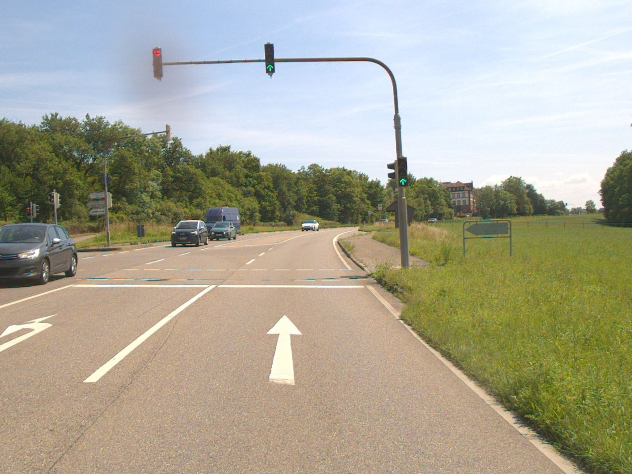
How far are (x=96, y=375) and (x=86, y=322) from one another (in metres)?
3.85

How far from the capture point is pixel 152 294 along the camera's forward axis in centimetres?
1483

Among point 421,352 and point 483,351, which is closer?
point 483,351

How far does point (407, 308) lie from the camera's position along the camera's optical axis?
38.1ft

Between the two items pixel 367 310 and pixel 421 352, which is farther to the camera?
pixel 367 310

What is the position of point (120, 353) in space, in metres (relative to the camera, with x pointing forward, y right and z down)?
(8.21, -2.28, 1.29)

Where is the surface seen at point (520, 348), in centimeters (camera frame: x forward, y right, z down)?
(710, 201, 104)

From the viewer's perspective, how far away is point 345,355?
8.24 meters

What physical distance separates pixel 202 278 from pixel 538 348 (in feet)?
42.2

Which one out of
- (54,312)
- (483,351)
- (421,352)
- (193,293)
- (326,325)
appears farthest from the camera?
(193,293)

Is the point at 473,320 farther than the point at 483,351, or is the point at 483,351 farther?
the point at 473,320

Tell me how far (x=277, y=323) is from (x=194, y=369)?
3.38 metres

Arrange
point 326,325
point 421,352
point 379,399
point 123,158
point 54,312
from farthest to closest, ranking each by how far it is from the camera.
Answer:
1. point 123,158
2. point 54,312
3. point 326,325
4. point 421,352
5. point 379,399

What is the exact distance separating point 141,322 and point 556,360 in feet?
20.9

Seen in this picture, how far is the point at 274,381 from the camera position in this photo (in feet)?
22.7

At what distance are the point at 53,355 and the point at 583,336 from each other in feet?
19.4

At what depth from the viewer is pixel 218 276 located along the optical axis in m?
19.6

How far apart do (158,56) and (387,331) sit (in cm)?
1366

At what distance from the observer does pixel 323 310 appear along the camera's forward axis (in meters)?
12.3

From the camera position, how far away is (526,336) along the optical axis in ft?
26.5

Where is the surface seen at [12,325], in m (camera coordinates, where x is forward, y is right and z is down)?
(10.25, -4.44, 1.24)

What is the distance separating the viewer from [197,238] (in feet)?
143

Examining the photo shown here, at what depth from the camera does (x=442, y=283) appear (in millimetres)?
12471
